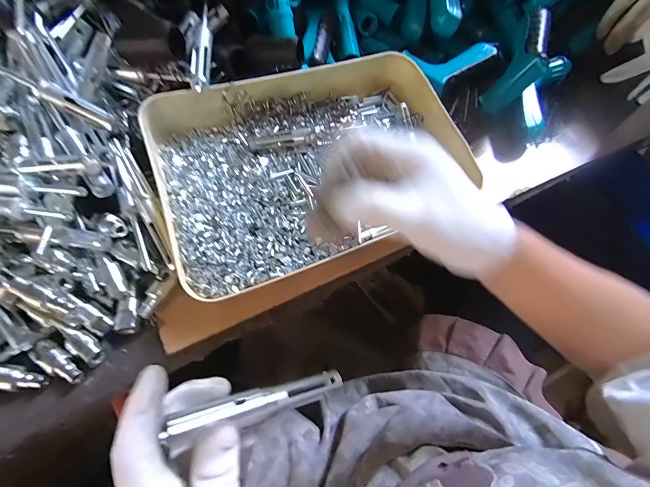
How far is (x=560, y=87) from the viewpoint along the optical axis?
0.46 metres

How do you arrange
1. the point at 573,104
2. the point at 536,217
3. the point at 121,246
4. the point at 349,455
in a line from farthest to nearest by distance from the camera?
the point at 536,217, the point at 573,104, the point at 349,455, the point at 121,246

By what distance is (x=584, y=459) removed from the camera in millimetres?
219

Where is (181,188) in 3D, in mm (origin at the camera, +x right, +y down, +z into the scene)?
(-145, -56, 337)

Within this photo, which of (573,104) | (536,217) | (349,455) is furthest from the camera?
(536,217)

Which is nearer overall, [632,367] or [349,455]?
[632,367]

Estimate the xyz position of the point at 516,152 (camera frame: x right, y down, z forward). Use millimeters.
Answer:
(247, -117, 429)

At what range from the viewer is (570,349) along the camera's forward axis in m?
0.29

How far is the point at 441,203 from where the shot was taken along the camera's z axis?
0.19m

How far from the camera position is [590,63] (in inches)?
17.72

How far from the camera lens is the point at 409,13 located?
466 mm

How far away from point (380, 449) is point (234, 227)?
0.29 m

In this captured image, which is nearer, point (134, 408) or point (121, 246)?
point (134, 408)

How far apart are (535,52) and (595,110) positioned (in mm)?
139

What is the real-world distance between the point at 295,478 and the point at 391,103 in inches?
19.38

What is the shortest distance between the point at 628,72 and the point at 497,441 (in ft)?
1.59

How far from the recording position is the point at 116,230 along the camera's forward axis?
0.31 m

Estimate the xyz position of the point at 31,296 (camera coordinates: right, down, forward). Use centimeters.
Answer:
(-25.5, 4.6, 28.9)

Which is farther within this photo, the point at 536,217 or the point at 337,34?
the point at 536,217

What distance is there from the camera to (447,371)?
47.4 centimetres

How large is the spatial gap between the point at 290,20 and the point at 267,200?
234 millimetres

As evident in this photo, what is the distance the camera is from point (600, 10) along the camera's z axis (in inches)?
16.81

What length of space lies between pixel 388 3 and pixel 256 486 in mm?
665
